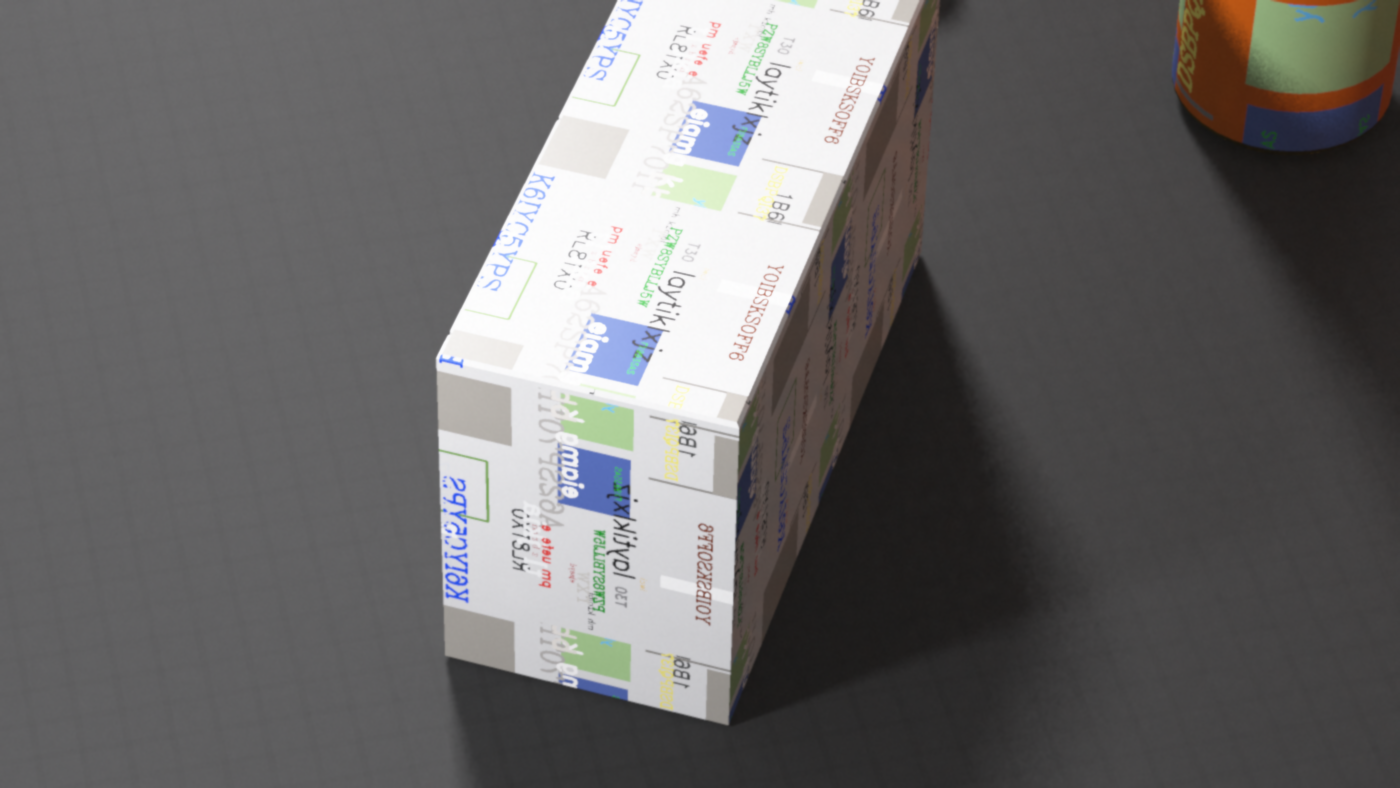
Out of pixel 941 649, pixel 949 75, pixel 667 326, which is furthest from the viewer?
pixel 949 75

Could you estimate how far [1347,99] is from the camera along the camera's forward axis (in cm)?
107.1

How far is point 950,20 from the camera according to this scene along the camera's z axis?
1.12 m

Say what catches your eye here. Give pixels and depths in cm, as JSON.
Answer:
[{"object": "box", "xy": [679, 340], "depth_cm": 90.6}]

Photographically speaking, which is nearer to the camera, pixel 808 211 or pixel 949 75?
pixel 808 211

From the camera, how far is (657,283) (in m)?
0.92

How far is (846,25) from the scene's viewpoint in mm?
977

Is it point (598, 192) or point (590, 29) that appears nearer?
point (598, 192)

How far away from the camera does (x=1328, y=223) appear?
106.8 cm

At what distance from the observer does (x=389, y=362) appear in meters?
1.03

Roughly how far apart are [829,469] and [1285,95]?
0.504ft

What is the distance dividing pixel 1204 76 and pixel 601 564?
231 millimetres

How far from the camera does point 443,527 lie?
3.071ft

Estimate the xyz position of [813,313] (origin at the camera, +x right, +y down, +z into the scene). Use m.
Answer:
(0.024, -0.017, 0.940)

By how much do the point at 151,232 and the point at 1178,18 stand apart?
0.25 meters

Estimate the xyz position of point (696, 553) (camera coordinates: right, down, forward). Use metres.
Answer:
(-0.001, 0.032, 0.918)

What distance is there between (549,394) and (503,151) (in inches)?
7.51

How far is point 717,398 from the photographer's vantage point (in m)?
0.89
